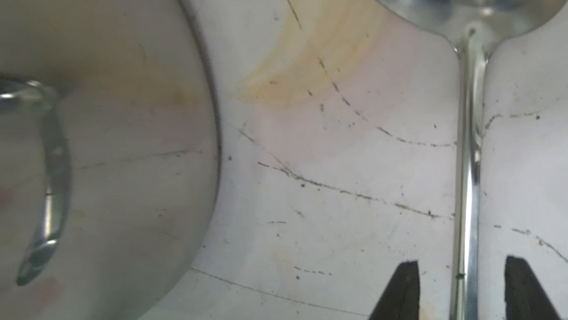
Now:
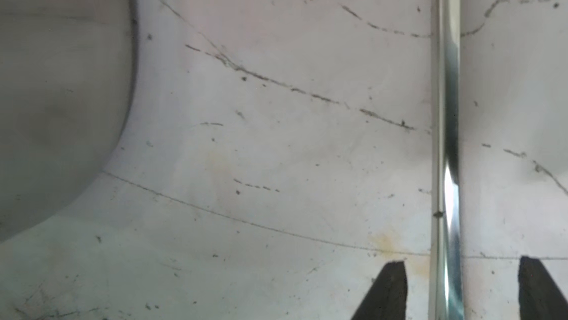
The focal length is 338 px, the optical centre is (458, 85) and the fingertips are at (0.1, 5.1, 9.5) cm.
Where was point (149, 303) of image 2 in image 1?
out of view
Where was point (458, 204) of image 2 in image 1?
[474, 267]
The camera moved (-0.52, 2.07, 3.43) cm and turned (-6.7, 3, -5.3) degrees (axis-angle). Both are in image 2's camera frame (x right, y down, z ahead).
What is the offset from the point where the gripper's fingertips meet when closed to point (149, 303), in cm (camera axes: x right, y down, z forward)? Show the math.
Same point in image 1: out of view, so can't triangulate
Estimated depth ≈ 18.2 cm
Right of the camera ≈ -16.7 cm
Down from the camera ≈ 11.0 cm
From the fingertips = (right, down, depth) − fingertips = (-16.7, 11.0, 18.2) − (0.1, 5.1, 9.5) = (-16.8, 5.9, 8.7) cm
Would the fingertips close on that exact spot? no
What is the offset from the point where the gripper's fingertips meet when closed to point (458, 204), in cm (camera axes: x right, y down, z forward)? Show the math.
Same point in image 1: (474, 267)
Lens distortion: small, but non-square pixels can throw off triangulation
Estimated depth ≈ 12.4 cm
Right of the camera ≈ 0.0 cm
Down from the camera ≈ 4.0 cm
From the fingertips = (right, down, depth) − fingertips = (0.0, 4.0, 12.4) − (0.1, 5.1, 9.5) = (-0.1, -1.1, 2.9) cm
Would the fingertips close on that exact spot? no
